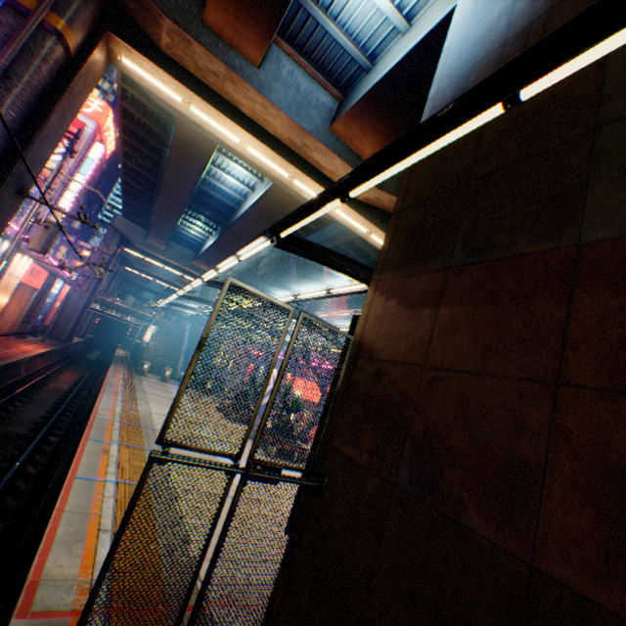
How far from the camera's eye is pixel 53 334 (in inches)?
1321

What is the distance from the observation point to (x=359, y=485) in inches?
169

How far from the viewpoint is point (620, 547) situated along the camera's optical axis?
2211 millimetres

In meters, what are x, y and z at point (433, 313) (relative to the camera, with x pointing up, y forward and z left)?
(-0.01, 4.43, -1.71)

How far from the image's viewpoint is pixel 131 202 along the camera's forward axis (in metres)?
31.8

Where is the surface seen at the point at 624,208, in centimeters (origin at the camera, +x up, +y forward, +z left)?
(101, 303, -302)

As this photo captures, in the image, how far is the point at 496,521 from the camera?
2.86 metres

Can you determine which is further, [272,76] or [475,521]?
[272,76]

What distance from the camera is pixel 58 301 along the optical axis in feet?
100

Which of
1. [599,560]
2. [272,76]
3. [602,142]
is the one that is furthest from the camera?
[272,76]

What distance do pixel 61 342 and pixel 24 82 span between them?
3107 cm

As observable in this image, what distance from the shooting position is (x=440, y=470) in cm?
346

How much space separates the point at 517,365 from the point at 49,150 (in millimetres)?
13970

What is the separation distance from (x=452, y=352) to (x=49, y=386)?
2403cm

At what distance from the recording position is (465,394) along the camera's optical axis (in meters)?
3.58

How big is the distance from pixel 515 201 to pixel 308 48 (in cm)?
1177

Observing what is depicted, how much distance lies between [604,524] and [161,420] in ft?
54.9

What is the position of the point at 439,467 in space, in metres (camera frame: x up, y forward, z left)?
(-1.72, 3.49, -1.41)

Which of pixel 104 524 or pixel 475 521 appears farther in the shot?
pixel 104 524

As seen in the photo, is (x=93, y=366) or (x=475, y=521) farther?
(x=93, y=366)

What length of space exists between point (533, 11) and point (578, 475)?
7.17 metres

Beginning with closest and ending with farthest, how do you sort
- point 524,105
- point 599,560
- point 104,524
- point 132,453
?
point 599,560 → point 524,105 → point 104,524 → point 132,453

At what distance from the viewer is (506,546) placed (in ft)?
8.96
